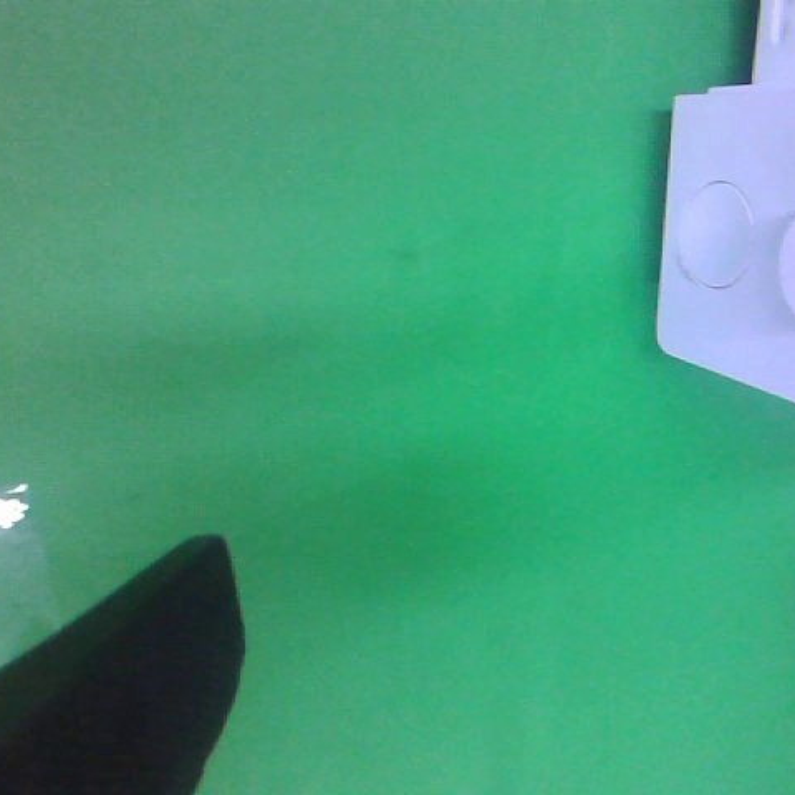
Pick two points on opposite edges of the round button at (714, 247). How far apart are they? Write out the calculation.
Real span ≈ 3.4 cm
Edges: (714, 181), (714, 287)
Apparent span = 287 − 181 = 106 px
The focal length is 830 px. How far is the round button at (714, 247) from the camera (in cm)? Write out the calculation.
Depth = focal length × real span / apparent span = 830 × 3.4 / 106 = 26.6 cm
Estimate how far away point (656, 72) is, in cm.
29.6
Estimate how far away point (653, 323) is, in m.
0.325
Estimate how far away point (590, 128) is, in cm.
29.0
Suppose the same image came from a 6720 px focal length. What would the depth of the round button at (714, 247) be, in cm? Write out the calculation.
Depth = focal length × real span / apparent span = 6720 × 3.4 / 106 = 215.5 cm
